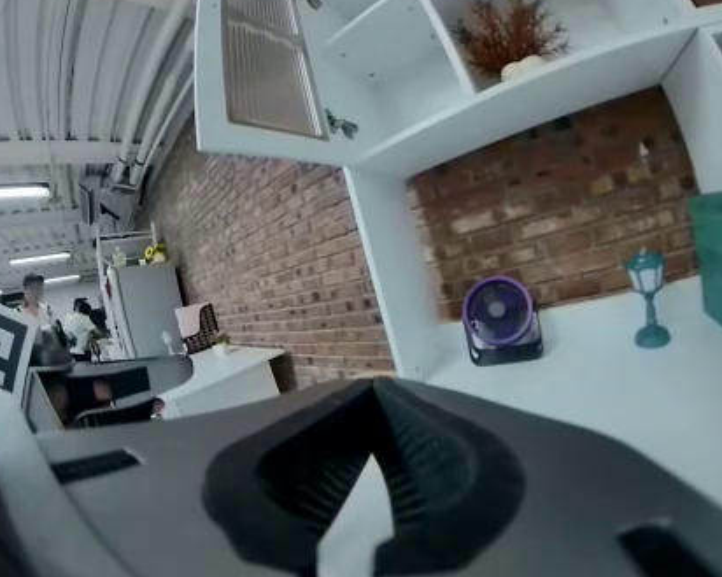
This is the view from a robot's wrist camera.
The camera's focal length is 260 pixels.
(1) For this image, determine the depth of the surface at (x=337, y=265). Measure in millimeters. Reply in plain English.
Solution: The depth of the surface at (x=337, y=265) is 1002 millimeters.
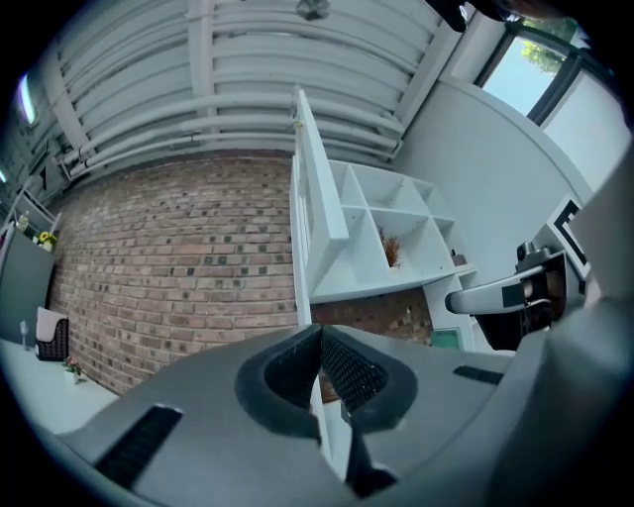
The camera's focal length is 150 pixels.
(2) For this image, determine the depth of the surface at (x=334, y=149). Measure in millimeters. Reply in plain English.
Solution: The depth of the surface at (x=334, y=149) is 1292 millimeters.
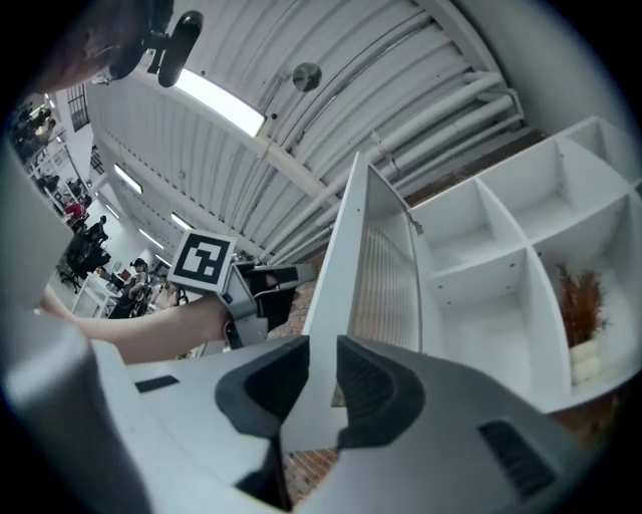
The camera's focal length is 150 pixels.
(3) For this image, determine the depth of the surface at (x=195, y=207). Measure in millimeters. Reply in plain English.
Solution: The depth of the surface at (x=195, y=207) is 2387 millimeters.
